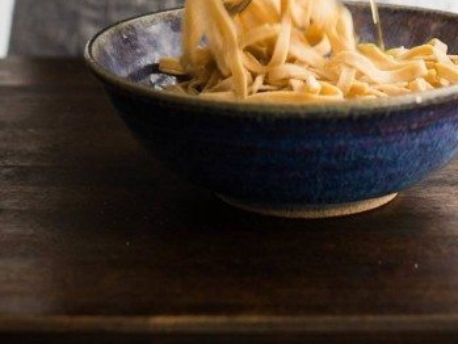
Who's farther from the camera here, the bowl rim or the spot at column 74, row 172?

spot at column 74, row 172

What's the camera's distance to the bowl foot in inches? Number only.

45.0

the depth at the blue glazed bowl at pixel column 310, row 134 in inches? Number only.

42.5

Give an estimate of the distance between the blue glazed bowl at pixel column 310, row 134 and the bowl rim at pixel column 312, row 108. Measure in inches. Number only.

0.8

